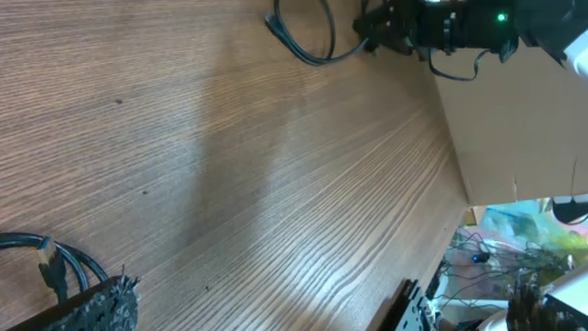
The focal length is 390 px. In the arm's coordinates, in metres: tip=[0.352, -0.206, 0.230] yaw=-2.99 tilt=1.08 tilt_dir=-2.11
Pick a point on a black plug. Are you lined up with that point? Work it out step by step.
Black plug: pixel (51, 258)
Spot straight below the gripper: (25, 284)
Error right in the picture ≈ 0.002 m
Error up in the picture ≈ 0.015 m
Picture right, in the arm's axes = (cos(yaw), sin(yaw)) = (cos(-2.99), sin(-2.99)) = (-0.989, -0.151)
Picture up, in the arm's axes = (-sin(yaw), cos(yaw)) = (0.151, -0.989)
Move = error right · picture right + error up · picture up = 0.002 · (-0.989, -0.151) + 0.015 · (0.151, -0.989) = (0.000, -0.015) m
New position = tip + move = (0.352, -0.206) + (0.000, -0.015) = (0.352, -0.221) m
Distance to move = √(0.000² + (-0.015)²) = 0.015 m
Lined up (within 0.02 m)? 0.015 < 0.02, so yes
